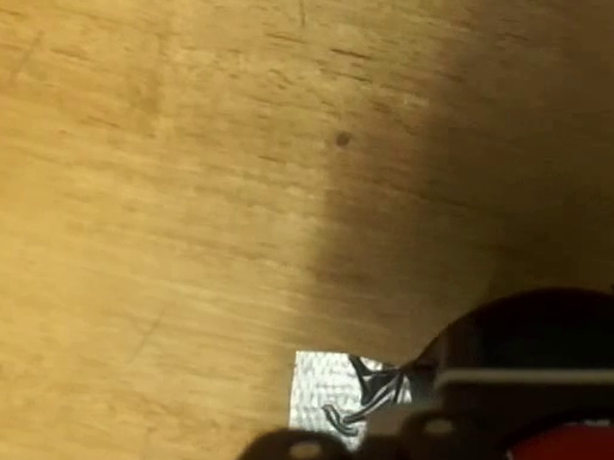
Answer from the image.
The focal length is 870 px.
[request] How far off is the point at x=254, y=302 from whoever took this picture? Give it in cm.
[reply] Its depth is about 26.5 cm.
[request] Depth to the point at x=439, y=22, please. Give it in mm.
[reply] It's about 245 mm away.
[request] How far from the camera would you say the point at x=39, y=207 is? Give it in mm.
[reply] The depth is 269 mm.
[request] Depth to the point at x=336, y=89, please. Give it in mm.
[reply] The depth is 252 mm.
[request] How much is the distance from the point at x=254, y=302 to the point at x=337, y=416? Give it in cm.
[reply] 4.3 cm or so.
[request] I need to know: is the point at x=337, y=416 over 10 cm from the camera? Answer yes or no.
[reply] yes
